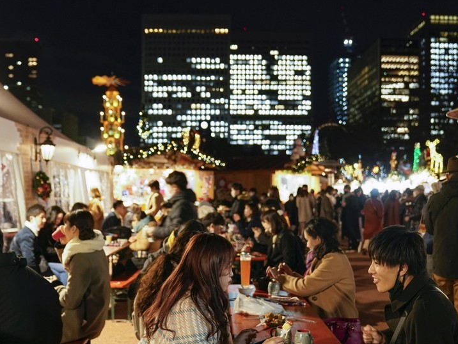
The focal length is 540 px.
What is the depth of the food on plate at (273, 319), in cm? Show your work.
Edges: (263, 319), (285, 319)
Actual size ≈ 14.6 cm
Size in the image = 285 − 263 = 22 px
Depth = focal length × actual size / size in the image = 540 × 14.6 / 22 = 358.4 cm
